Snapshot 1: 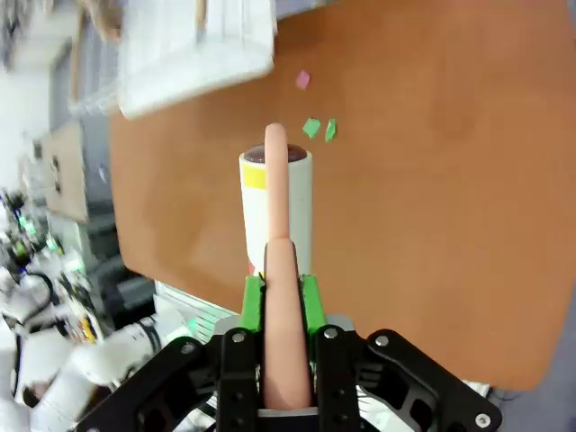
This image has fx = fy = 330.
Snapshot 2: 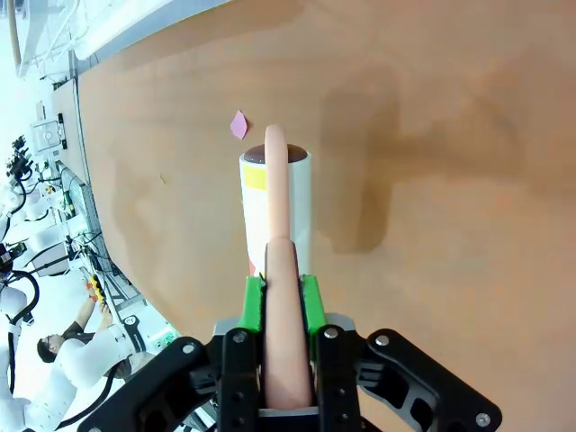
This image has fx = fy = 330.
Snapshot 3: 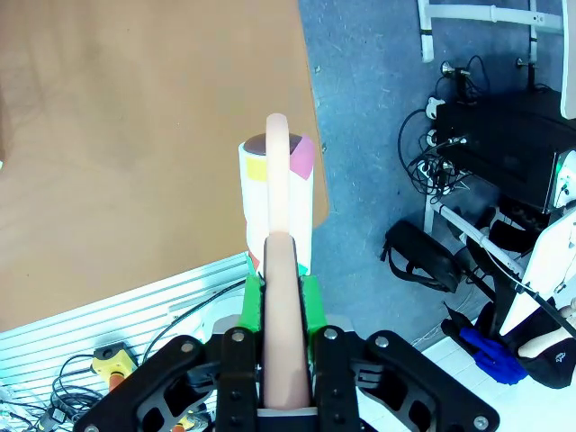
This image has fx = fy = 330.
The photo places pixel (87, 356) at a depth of 0.528 m.
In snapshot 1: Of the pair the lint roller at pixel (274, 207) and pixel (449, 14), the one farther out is pixel (449, 14).
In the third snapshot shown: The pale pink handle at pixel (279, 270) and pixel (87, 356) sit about 0.604 m from each other.
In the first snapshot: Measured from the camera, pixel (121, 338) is 0.852 m away.
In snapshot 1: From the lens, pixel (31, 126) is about 3.655 m away.
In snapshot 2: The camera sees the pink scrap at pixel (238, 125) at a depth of 0.309 m.
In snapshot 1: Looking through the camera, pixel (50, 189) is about 1.915 m away.
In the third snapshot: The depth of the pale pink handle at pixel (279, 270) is 0.143 m.
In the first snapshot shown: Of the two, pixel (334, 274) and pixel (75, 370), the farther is pixel (75, 370).
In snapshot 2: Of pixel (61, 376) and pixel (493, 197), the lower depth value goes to pixel (493, 197).
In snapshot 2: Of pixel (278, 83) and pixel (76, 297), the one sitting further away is pixel (76, 297).
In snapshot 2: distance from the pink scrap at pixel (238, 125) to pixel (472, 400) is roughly 0.295 m
